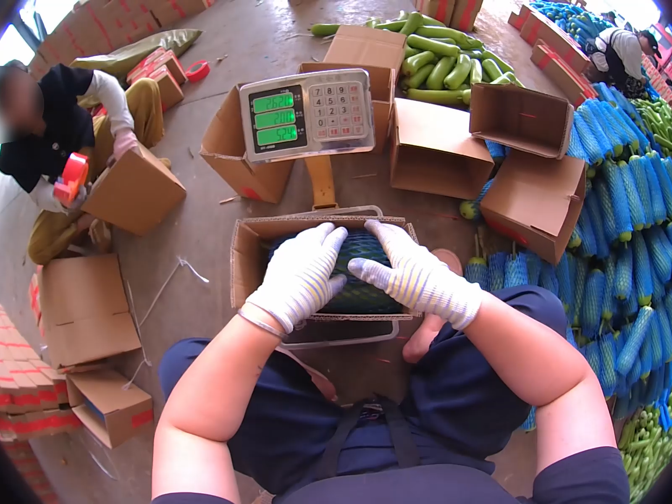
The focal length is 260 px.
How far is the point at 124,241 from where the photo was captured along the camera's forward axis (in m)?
0.752

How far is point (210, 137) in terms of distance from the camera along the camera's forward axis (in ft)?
1.815

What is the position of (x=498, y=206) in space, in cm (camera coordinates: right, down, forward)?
(41.1, -11.2, 55.3)

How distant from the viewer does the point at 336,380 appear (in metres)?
0.614

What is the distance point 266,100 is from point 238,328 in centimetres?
37.8

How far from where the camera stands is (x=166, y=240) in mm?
742

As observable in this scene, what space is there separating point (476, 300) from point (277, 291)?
0.664 feet

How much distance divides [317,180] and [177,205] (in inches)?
20.04

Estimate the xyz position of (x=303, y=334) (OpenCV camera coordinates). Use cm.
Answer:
(-7.4, 19.0, 57.3)

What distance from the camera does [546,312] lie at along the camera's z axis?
0.237 meters

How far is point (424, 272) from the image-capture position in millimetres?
244

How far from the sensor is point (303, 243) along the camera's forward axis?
321mm

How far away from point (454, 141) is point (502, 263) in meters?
0.338

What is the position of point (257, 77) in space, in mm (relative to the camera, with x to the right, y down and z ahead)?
(-319, -700, 833)

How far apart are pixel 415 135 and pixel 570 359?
1.812 feet

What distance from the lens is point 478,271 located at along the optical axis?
621mm

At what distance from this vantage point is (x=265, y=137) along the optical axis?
16.60 inches
